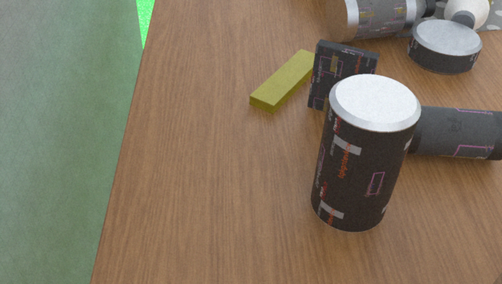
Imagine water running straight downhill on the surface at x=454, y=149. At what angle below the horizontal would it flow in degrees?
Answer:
88 degrees
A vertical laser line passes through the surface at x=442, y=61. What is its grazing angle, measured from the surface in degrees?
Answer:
0 degrees
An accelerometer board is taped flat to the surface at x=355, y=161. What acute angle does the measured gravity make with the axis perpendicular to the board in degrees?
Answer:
90 degrees
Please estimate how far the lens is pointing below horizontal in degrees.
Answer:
43 degrees
